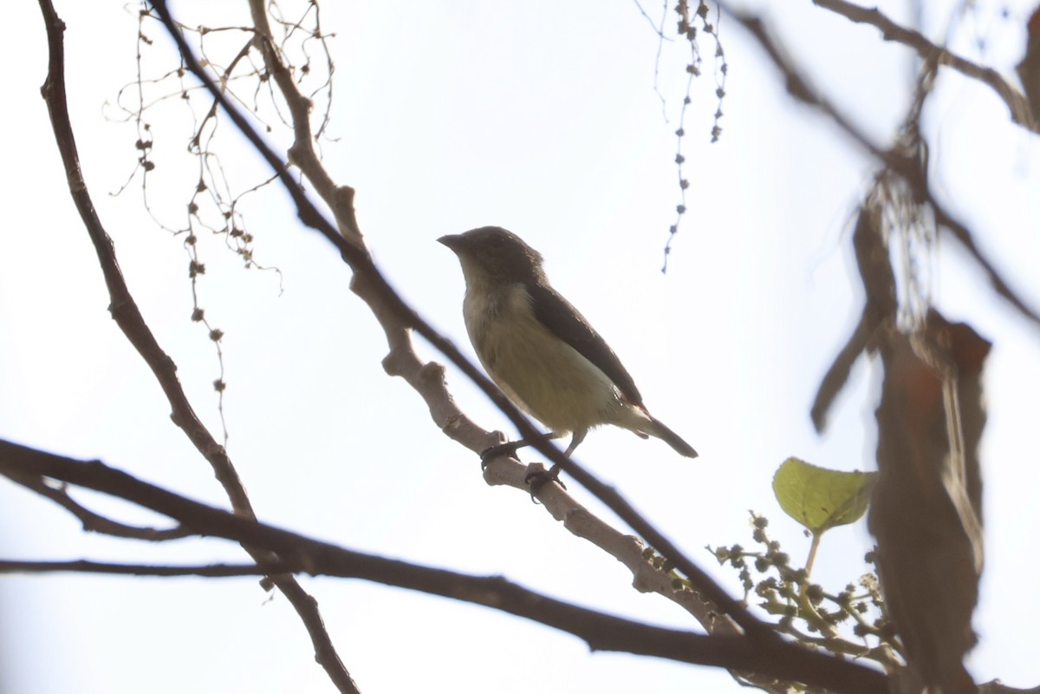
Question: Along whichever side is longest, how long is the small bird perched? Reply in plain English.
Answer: The object referred to as the small bird perched is roughly 8 cm long.

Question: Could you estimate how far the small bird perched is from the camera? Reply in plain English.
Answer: From the viewpoint of this photo, the small bird perched is 40 cm away.

